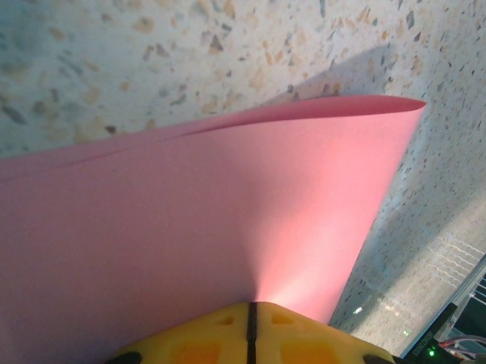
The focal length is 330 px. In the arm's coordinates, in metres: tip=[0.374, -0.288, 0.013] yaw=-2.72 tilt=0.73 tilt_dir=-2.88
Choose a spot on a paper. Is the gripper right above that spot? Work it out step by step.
Paper: at (122, 237)
Where the gripper would land: (248, 315)
Offset right in the picture: about -0.028 m
Offset up in the picture: about 0.044 m
Picture right, in the arm's axes = (cos(yaw), sin(yaw)) = (cos(-2.72), sin(-2.72)) = (-0.912, -0.409)
Picture up, in the arm's axes = (-sin(yaw), cos(yaw)) = (0.409, -0.912)
Move = offset right * picture right + offset up * picture up = -0.028 * (-0.912, -0.409) + 0.044 * (0.409, -0.912) = (0.044, -0.029) m
Target = tip + move = (0.374, -0.288) + (0.044, -0.029) = (0.418, -0.317) m
Distance to move = sqrt(0.044^2 + (-0.029)^2) = 0.053 m
Lined up (within 0.02 m)? 0.053 >= 0.02, so no
